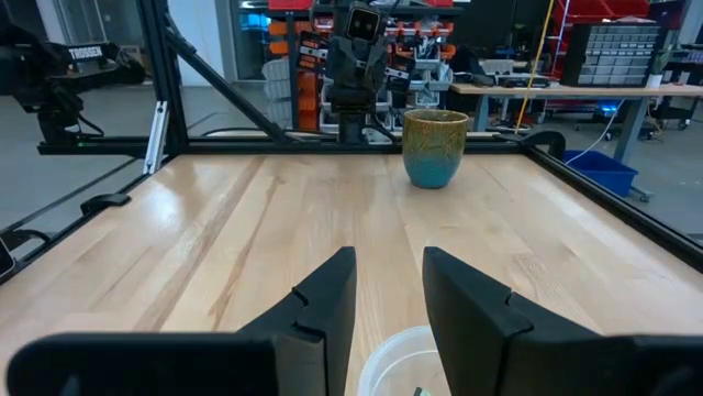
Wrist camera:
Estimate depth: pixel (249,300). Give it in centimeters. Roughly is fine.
34
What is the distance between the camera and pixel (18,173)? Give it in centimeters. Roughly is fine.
304
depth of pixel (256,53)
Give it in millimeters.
5192
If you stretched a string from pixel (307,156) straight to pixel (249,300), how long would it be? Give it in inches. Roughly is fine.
17
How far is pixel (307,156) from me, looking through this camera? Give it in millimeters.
728
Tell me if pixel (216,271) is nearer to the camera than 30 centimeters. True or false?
False.
